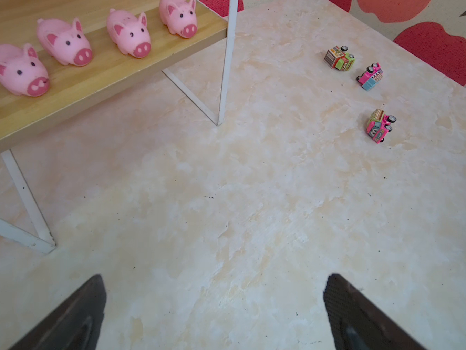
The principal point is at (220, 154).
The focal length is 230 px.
> Assuming camera axes x right, y up, z forward, what's the position vector of the pink pig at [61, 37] with respect to the gripper fingertips, in millimeters?
(-127, 139, 97)
> I need the 3D location of the toy truck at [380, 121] in the camera's coordinate frame (x right, y up, z forward). What is it in millimeters?
(279, 48, 391)
